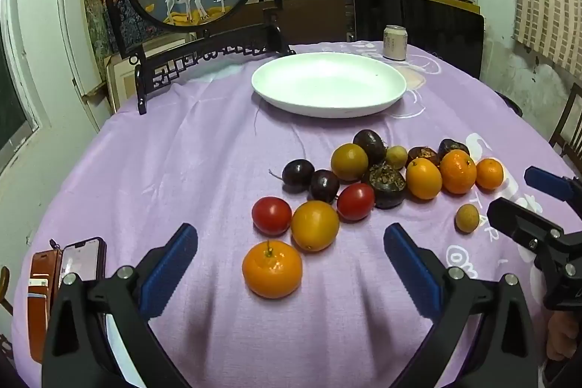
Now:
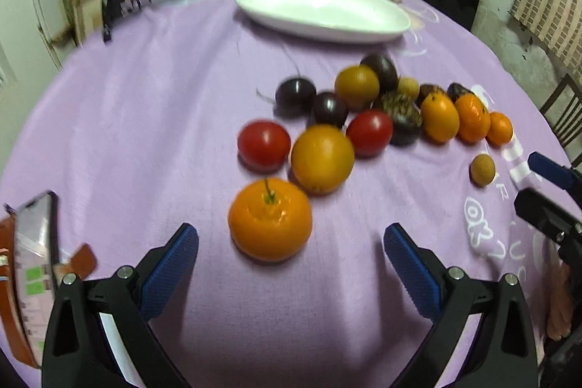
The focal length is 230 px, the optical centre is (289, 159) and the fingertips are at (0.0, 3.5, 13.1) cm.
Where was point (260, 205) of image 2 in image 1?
[262, 258]
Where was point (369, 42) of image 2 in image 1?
[366, 114]
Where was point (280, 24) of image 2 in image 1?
[288, 107]
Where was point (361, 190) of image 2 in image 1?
[348, 248]
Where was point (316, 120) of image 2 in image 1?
[312, 195]
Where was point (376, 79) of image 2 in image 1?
[364, 154]
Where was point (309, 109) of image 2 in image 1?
[308, 186]
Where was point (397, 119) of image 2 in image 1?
[380, 187]
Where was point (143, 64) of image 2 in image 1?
[176, 141]
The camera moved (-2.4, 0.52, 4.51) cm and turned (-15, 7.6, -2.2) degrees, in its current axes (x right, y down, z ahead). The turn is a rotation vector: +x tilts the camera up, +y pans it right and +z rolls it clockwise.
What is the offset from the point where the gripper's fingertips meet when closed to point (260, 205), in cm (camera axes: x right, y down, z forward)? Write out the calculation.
Match in image 1: (262, 258)
Lens distortion: small
Corrected for the turn = (262, 258) rotated by (15, -7.6, 2.2) degrees = (231, 192)
Shift in x = 231 - 260 = -29 px
Pixels from centre = 231 - 289 = -58 px
Depth = (focal length * move right - pixels from centre * move ahead) / shift = (230 * (-2.4) - (-58) * 4.51) / (-29) = (-552 - (-261.58)) / (-29) = -290.42 / (-29) = 10.0 cm
Right of the camera = (x - centre x) * depth / focal length = (260 - 289) * 10.0 / 230 = -1.3 cm
Down from the camera = (y - centre y) * depth / focal length = (205 - 159) * 10.0 / 230 = 2.0 cm
Offset = (right, down, depth) - fingertips = (-1.3, 2.0, 10.0) - (0.0, 3.5, 13.1) = (-1.3, -1.5, -3.1) cm
Between the fingers? no
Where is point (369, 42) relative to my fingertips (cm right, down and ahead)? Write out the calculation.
Match in image 1: (366, 114)
Lens distortion: too large to triangulate
Depth ~ 22.4 cm
Right of the camera ~ 9.0 cm
Down from the camera ~ -13.2 cm
Offset = (right, down, depth) - fingertips = (9.0, -13.2, 22.4) - (0.0, 3.5, 13.1) = (9.0, -16.7, 9.3) cm
Between the fingers? no
